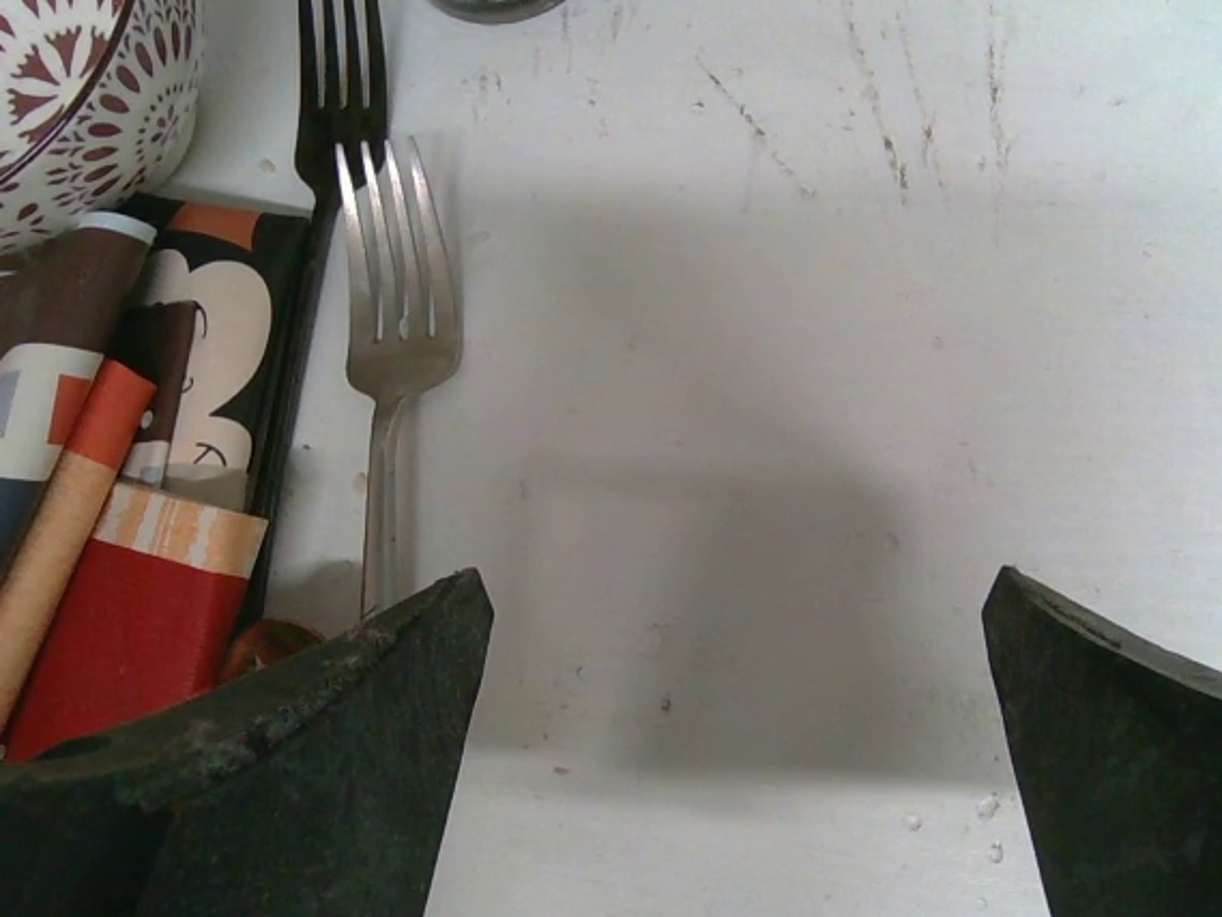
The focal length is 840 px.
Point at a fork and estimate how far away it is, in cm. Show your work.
Location: (402, 297)
Endpoints: (351, 381), (452, 375)
Size in the image = sqrt((452 - 351)^2 + (381 - 375)^2) = 101 px
True size: about 2.3 cm
Distance = focal length * true size / size in the image = 840 * 2.3 / 101 = 19.1 cm
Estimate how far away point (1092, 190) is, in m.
0.187
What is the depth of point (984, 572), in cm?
17.1
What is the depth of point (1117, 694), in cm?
9.6
